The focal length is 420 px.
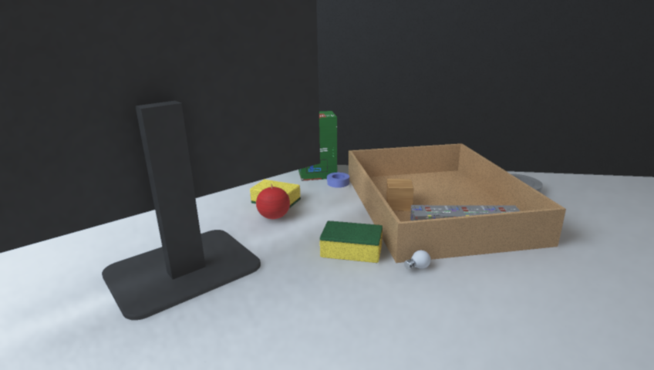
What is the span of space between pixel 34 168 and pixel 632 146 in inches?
62.37

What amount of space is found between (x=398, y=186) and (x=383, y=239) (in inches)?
5.87

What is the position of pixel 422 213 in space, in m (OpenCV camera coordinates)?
(0.181, 0.053, 0.793)

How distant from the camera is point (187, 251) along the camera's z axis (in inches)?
25.93

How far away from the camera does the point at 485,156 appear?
1433 millimetres

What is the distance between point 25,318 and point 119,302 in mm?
128

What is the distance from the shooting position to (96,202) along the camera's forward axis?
0.577 m

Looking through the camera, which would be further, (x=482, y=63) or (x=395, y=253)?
(x=482, y=63)

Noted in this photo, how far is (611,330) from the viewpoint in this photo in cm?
55.1

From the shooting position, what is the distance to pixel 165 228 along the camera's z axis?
0.624 meters

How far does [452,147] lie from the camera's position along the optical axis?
3.540ft

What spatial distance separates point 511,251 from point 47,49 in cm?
75.2

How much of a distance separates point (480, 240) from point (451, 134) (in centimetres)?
77.4

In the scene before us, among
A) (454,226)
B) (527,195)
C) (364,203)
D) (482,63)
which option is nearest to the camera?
(454,226)

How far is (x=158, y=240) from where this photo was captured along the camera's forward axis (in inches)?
31.24

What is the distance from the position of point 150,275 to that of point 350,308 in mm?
324

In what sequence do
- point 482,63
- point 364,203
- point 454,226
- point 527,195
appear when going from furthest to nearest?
point 482,63 > point 364,203 > point 527,195 > point 454,226

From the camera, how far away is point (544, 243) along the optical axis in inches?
29.14

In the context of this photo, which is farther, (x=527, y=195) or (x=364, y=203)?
(x=364, y=203)

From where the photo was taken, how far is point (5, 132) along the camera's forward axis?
0.491 metres

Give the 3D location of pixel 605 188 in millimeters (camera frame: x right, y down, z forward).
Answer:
(659, 8, 988)

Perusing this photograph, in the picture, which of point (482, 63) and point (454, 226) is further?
point (482, 63)

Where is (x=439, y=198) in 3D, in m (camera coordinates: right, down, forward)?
(0.253, 0.030, 0.943)
